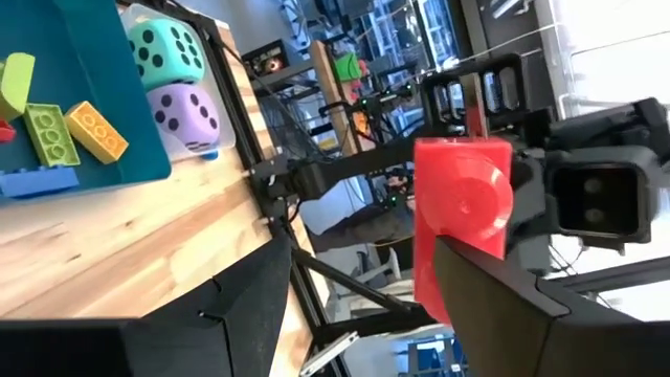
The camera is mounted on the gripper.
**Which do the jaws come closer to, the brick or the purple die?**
brick

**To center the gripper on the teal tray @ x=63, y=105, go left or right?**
left

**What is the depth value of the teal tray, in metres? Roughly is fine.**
0.38

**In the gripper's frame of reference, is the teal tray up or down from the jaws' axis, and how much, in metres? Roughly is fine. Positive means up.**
0.02

